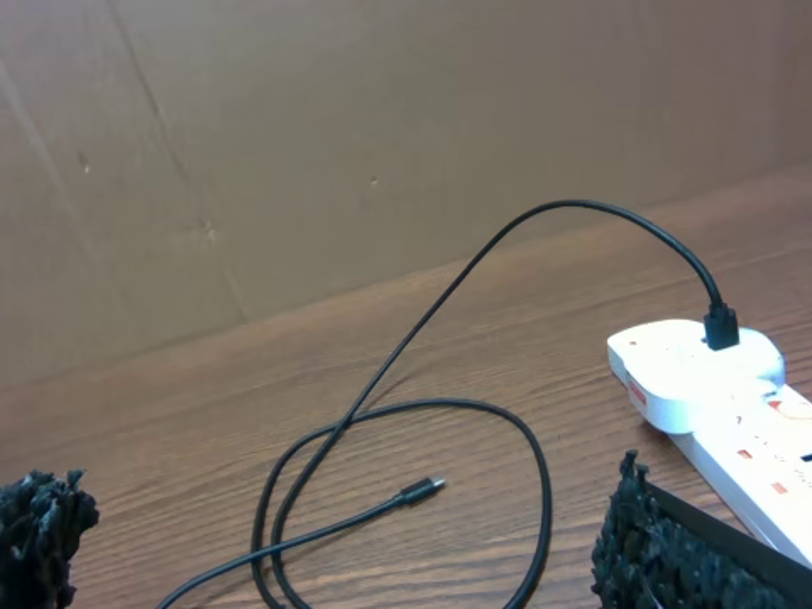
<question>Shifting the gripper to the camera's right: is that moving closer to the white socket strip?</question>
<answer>yes</answer>
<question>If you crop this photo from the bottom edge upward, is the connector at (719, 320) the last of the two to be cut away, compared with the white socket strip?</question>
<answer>yes</answer>
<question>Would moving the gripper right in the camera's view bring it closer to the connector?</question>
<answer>yes</answer>
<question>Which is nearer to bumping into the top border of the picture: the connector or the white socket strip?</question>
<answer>the connector</answer>
